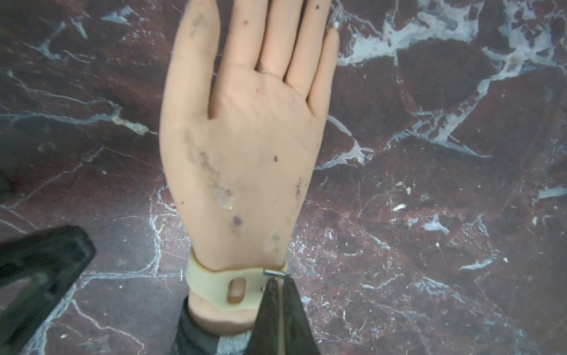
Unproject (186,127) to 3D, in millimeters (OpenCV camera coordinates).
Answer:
(-41, -19, 88)

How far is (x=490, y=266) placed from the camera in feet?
0.59

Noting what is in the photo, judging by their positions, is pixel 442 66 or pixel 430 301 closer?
pixel 442 66

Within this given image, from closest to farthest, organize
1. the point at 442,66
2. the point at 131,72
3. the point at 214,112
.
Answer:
1. the point at 214,112
2. the point at 131,72
3. the point at 442,66

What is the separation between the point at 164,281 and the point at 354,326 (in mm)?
160

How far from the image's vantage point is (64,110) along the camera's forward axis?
11.8 cm

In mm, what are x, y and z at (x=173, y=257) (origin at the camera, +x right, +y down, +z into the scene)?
(-75, 55, 142)

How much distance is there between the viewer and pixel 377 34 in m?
0.13

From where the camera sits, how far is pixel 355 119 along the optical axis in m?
0.14

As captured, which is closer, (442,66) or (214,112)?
(214,112)

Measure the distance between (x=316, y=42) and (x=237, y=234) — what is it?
4.13 inches

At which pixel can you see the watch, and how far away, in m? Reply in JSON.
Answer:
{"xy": [226, 277], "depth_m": 0.097}

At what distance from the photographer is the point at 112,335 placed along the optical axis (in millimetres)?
147

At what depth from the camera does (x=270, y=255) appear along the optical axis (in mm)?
104

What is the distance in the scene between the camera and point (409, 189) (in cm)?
15.6

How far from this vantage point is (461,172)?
159 mm

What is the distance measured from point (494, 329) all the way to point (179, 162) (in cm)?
31.5

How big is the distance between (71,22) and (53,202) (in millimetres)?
100
